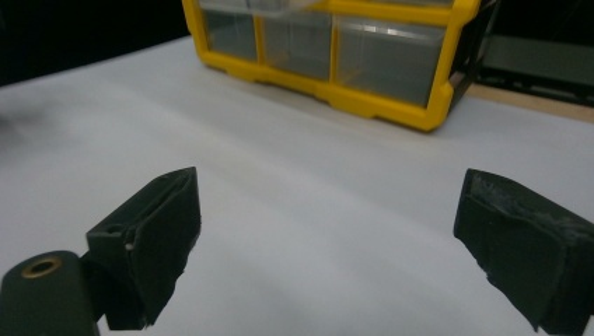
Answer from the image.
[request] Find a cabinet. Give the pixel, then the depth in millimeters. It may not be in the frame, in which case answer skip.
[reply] 392,98, 337 millimetres
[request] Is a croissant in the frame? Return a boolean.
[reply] False
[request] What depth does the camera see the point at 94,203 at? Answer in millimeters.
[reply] 256 millimetres.
